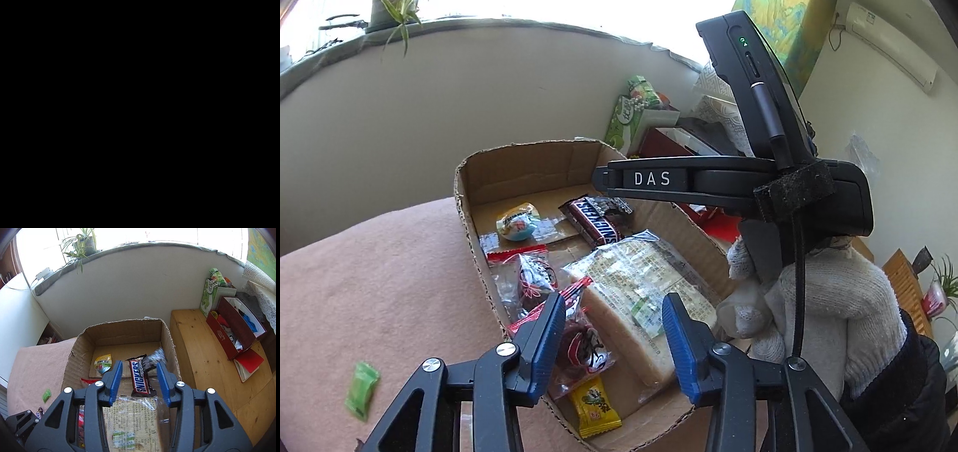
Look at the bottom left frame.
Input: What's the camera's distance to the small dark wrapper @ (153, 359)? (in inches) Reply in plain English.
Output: Around 6.7 inches.
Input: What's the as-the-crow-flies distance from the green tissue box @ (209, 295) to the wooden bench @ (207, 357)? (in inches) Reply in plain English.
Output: About 14.3 inches.
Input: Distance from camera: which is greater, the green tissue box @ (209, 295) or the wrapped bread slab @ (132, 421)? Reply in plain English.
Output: The farther one is the green tissue box.
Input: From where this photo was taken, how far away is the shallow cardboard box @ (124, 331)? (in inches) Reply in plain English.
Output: Roughly 8.4 inches from the viewpoint.
